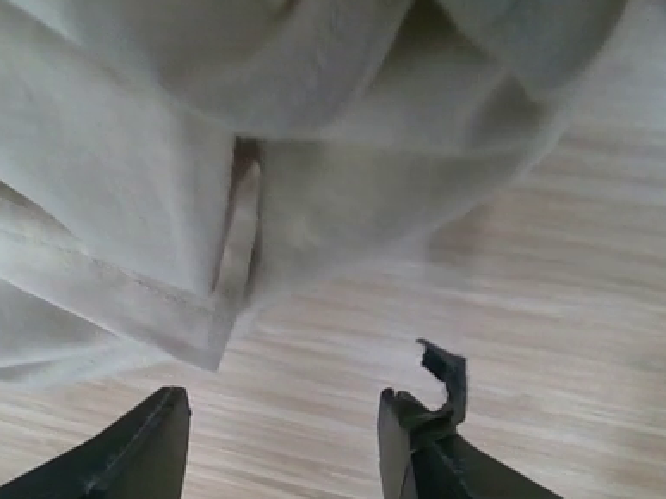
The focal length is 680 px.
Which way must you shift to be aligned with the tan cloth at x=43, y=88: left or right? -> left
How far is the tan cloth from where the picture was taken? (Unit: cm) Just the number. -> 11.1
